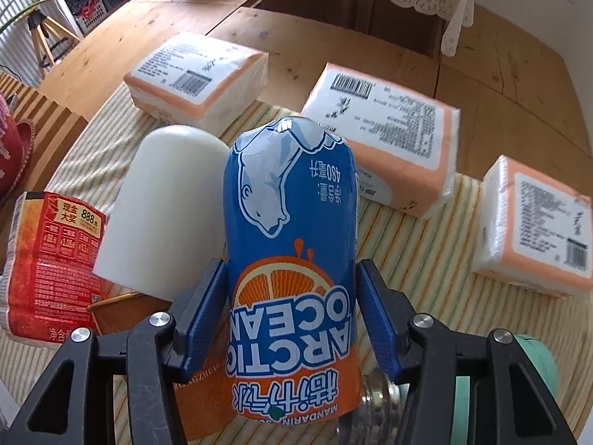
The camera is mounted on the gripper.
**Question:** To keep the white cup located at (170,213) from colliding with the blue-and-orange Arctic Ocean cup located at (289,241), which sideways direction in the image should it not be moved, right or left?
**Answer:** right

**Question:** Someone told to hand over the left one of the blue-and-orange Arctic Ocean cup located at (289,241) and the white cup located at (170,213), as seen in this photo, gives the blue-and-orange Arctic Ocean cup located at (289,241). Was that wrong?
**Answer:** yes

